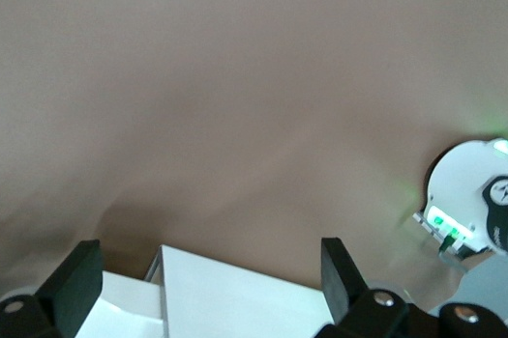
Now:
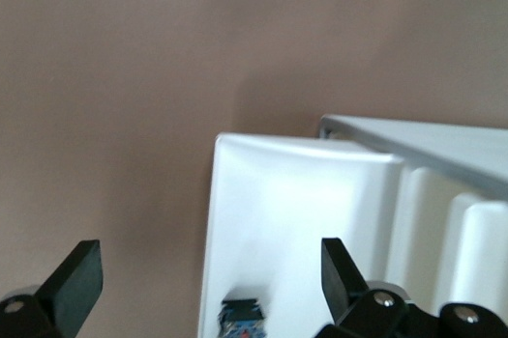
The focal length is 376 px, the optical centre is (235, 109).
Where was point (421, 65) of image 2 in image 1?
[245, 226]
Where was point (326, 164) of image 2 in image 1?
[136, 295]
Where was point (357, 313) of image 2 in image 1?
on the gripper
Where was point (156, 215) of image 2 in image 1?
[13, 281]
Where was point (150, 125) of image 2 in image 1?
[28, 220]
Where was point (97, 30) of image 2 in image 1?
[7, 148]
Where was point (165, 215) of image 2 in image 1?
[20, 283]
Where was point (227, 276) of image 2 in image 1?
out of view
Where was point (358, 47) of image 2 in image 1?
[202, 205]
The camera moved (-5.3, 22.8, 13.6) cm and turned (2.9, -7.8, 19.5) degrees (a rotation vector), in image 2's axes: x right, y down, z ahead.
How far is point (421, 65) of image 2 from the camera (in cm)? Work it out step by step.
Same point in image 1: (245, 226)
Lens distortion: small
Without the rotation = (245, 226) rotated by (-2.9, 7.8, -19.5) degrees = (340, 230)
Disparity in y = 230 - 65 = 165 px
Pixels from centre = 230 - 109 = 121 px
Depth = (focal length * move down - pixels from centre * move ahead) / disparity = (376 * 22.8 - 121 * 13.6) / 165 = (8572.8 - 1645.6) / 165 = 6927.2 / 165 = 42.0 cm
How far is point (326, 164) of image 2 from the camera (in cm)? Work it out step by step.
Same point in image 1: (136, 295)
Lens distortion: small
Without the rotation = (136, 295) rotated by (-2.9, 7.8, -19.5) degrees = (257, 330)
Disparity in y = 330 - 164 = 166 px
Pixels from centre = 330 - 109 = 221 px
Depth = (focal length * move down - pixels from centre * move ahead) / disparity = (376 * 22.8 - 221 * 13.6) / 166 = (8572.8 - 3005.6) / 166 = 5567.2 / 166 = 33.5 cm
